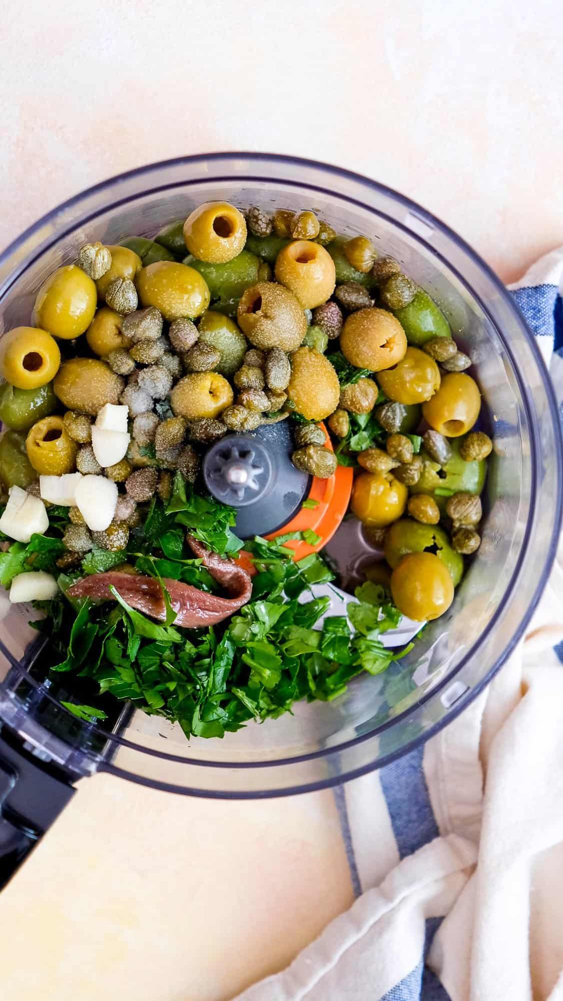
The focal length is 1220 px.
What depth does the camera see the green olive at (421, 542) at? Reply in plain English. Measured from the camera, the green olive at (421, 542) is 36.1cm away.
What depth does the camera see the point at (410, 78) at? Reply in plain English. Measured from the camera, the point at (410, 78) is 37.4cm away.
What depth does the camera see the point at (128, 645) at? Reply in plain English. Measured from the camera, the point at (128, 645) is 34.0cm away.
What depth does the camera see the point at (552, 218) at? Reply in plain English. Measured from the camera, the point at (552, 218) is 38.1cm away.
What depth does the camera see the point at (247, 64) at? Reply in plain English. Measured from the camera, the point at (247, 64) is 36.8cm away.
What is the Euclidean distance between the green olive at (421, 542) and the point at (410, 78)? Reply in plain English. The straight-line distance between the green olive at (421, 542) and the point at (410, 78) is 14.2cm.
